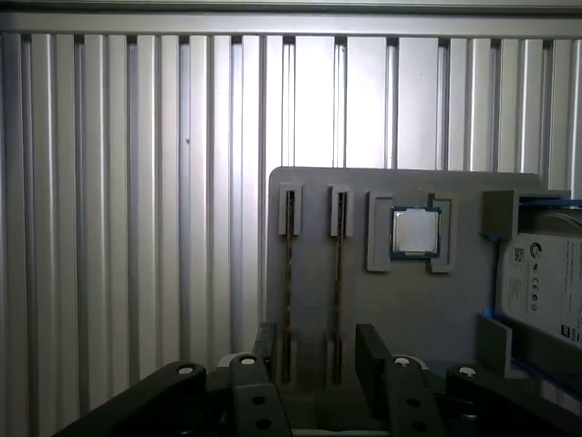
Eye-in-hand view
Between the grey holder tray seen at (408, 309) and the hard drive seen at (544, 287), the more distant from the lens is the grey holder tray.
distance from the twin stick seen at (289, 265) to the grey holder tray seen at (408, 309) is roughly 9.6 cm
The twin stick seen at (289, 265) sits 26.6 cm from the camera.
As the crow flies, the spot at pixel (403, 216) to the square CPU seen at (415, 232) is 1.5 cm.
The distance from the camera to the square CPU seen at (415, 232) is 25.6 cm.
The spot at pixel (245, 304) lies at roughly 27.7 cm from the camera.
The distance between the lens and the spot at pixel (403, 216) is 25.6 cm.
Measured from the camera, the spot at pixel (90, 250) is 27.5 cm away.
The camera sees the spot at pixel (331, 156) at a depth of 27.3 cm.
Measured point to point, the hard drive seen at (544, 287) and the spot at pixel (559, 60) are 17.9 cm apart.
